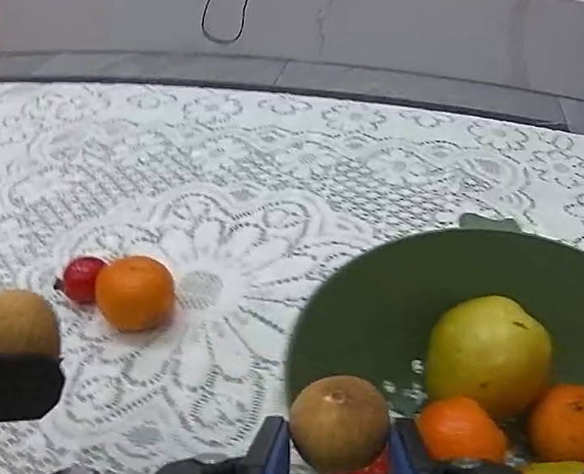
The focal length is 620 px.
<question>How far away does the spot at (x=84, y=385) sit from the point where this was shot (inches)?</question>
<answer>Approximately 13.1 in.</answer>
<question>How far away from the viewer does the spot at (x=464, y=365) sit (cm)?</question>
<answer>Around 28.0 cm.</answer>
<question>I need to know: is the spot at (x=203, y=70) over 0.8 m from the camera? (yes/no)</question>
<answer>Yes</answer>
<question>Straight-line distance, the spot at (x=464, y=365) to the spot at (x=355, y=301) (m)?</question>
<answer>Around 0.060 m.</answer>
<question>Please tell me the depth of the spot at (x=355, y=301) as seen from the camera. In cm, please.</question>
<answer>That's 29.5 cm.</answer>
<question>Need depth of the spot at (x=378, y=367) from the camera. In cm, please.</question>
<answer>Close to 31.7 cm.</answer>
